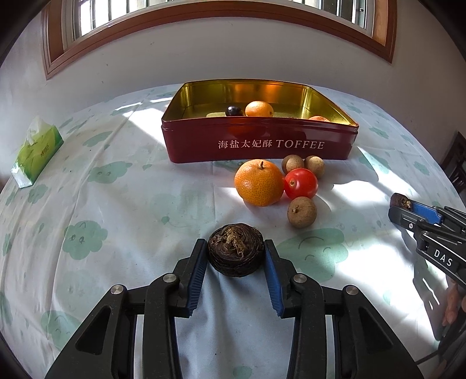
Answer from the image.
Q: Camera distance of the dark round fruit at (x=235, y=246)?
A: 10.4 cm
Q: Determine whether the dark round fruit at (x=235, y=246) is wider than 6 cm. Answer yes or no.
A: No
